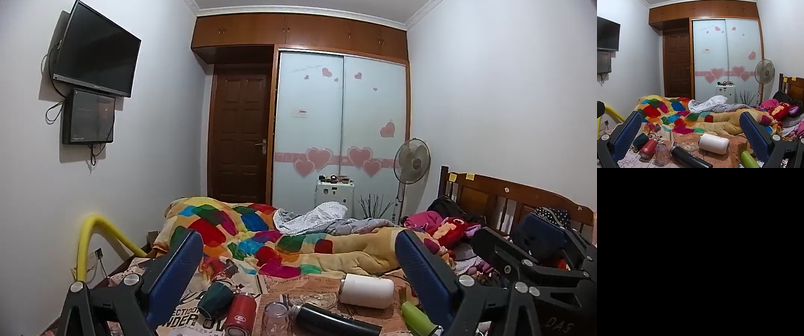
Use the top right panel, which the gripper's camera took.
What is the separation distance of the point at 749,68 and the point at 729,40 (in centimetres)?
73.0

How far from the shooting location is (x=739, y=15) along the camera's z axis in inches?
82.63

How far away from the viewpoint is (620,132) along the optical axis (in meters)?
0.077

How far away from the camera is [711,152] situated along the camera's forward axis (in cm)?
50.0

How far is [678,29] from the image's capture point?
2.900 meters

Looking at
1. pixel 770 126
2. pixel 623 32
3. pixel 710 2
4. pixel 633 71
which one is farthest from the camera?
pixel 710 2

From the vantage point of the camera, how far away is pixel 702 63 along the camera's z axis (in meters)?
2.382

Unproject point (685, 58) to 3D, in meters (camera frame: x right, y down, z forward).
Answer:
(-0.387, -0.676, 2.996)

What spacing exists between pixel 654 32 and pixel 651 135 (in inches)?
108.28

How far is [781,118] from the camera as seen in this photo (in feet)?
2.907

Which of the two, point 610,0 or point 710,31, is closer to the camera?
point 610,0

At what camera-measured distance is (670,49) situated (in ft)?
9.875

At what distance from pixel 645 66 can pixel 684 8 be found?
5.226 feet

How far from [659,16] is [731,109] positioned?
8.230ft

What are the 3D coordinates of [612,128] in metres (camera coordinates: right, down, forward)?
(-1.286, 0.680, 1.260)

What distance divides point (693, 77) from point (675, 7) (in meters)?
1.686

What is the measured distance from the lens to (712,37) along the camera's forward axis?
2268 mm

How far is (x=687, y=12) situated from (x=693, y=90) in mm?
1719

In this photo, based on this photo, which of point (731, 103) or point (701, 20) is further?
point (701, 20)

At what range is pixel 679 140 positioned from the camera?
71.5 centimetres

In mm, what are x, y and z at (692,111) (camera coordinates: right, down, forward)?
(-82, 286, 1199)

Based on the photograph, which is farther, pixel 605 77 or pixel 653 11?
pixel 653 11

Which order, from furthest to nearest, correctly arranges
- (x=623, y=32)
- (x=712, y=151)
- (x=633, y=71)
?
(x=633, y=71) > (x=623, y=32) > (x=712, y=151)
